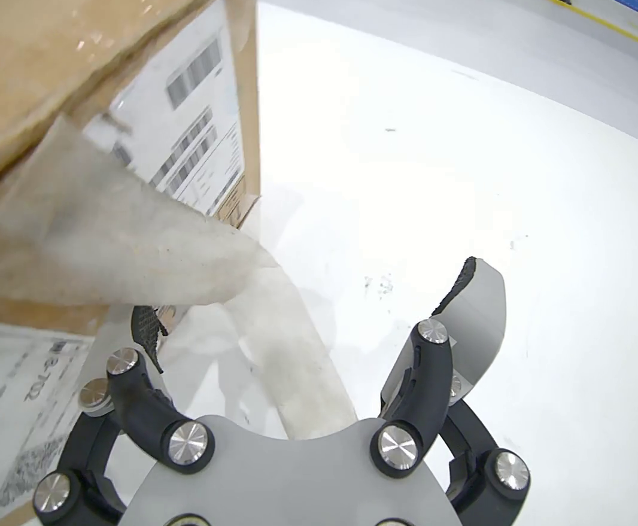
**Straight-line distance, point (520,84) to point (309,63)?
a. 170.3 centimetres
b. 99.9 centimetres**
a.

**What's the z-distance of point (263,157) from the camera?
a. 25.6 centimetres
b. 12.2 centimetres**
a.

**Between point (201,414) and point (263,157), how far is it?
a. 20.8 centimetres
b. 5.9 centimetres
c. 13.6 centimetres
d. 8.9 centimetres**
a.

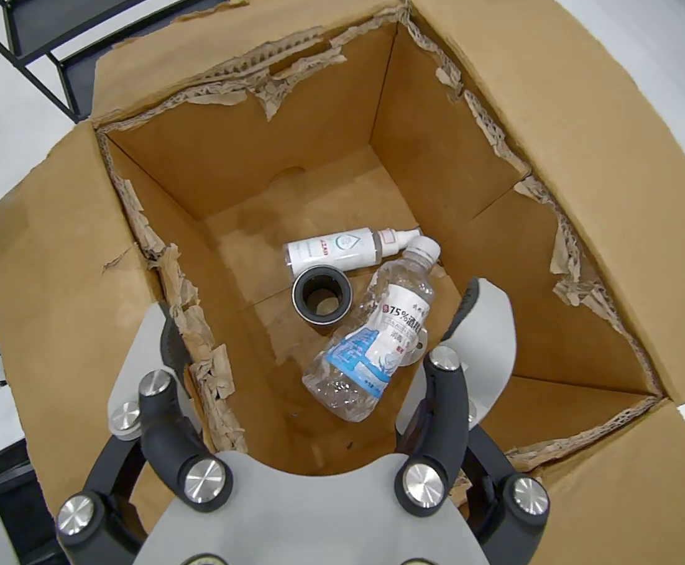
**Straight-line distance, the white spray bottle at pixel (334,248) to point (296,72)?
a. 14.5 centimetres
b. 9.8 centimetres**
a.

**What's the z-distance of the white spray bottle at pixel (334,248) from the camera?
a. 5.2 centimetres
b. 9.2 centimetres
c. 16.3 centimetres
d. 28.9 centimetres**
d.

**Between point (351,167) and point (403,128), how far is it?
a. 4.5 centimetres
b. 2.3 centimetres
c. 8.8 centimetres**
c.

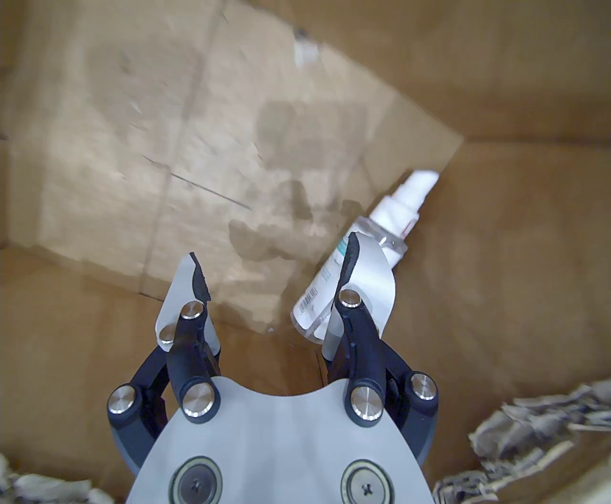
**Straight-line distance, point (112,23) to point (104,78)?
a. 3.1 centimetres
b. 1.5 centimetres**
a.

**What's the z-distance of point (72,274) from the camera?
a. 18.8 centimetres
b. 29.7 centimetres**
a.

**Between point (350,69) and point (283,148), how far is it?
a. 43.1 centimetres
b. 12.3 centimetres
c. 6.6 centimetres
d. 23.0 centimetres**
c.

